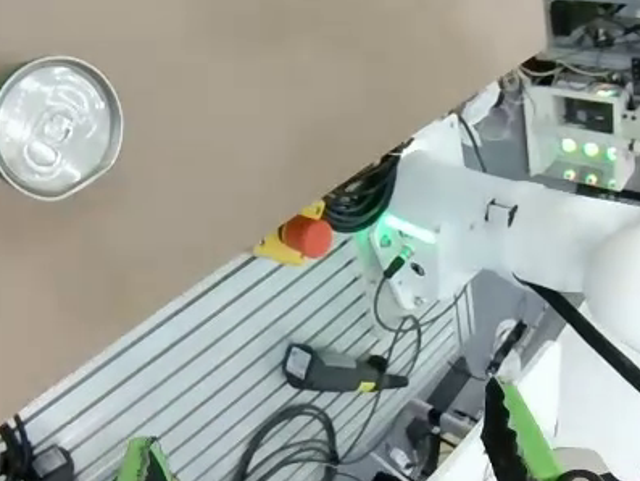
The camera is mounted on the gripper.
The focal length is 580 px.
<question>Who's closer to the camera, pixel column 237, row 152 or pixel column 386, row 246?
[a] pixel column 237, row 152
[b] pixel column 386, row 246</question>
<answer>a</answer>
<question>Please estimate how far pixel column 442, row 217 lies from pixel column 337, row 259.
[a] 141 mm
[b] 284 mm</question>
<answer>a</answer>
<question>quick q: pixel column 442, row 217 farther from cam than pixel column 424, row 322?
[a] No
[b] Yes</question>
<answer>a</answer>
